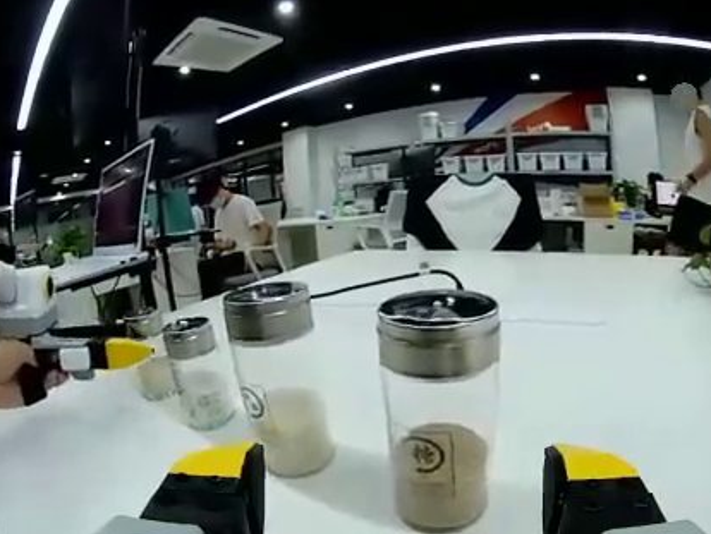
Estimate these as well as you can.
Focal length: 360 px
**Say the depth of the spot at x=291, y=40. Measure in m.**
That's 3.275 m.

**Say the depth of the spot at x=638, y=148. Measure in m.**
That's 3.491 m.

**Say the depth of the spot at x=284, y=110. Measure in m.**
That's 5.601 m.

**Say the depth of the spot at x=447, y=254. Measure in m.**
That's 1.039 m.

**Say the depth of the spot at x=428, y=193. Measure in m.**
That's 1.212 m.

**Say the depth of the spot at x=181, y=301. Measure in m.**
That's 2.209 m.

